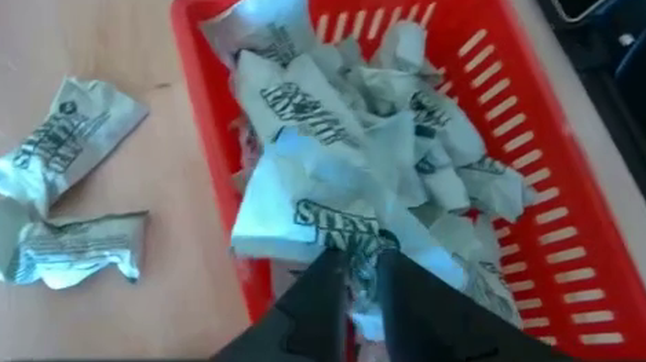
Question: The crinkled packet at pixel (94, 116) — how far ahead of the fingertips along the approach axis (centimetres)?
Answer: Something like 6.2 centimetres.

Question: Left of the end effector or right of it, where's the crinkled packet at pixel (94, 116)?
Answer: For the crinkled packet at pixel (94, 116), it's left.

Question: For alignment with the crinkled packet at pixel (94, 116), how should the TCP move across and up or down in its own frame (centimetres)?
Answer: You'd move 9.3 centimetres left and 2.6 centimetres up.

